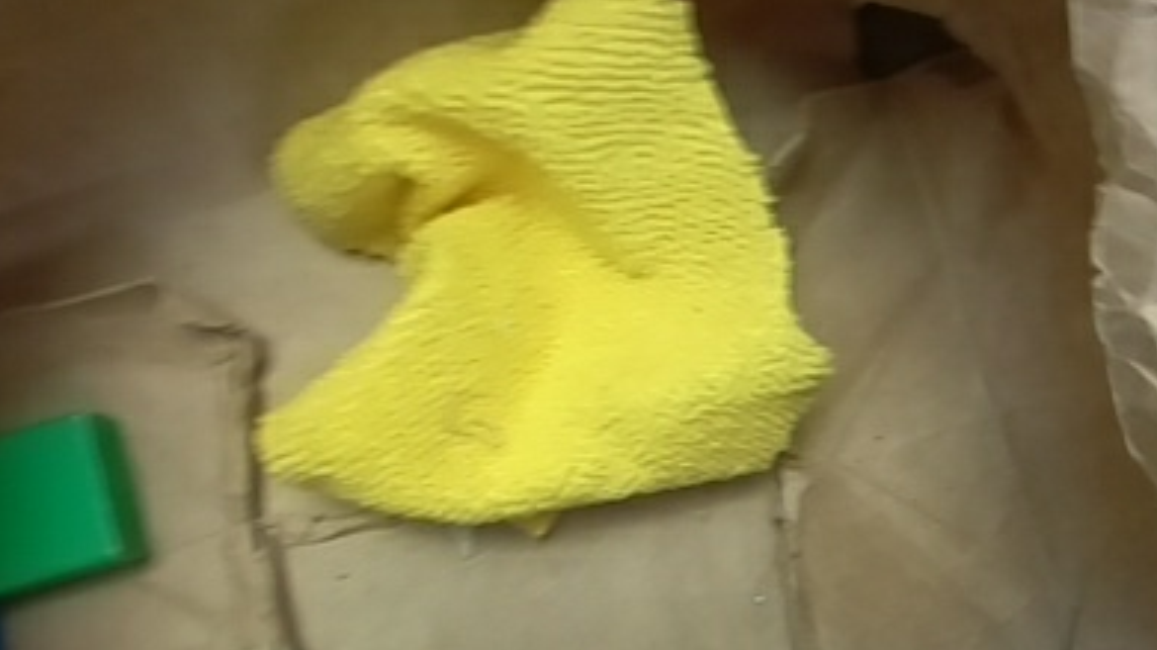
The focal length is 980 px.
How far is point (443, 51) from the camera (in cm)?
16.0
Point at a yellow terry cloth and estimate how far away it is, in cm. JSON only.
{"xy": [591, 342], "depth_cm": 18.5}
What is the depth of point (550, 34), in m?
0.15
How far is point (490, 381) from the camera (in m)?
0.18
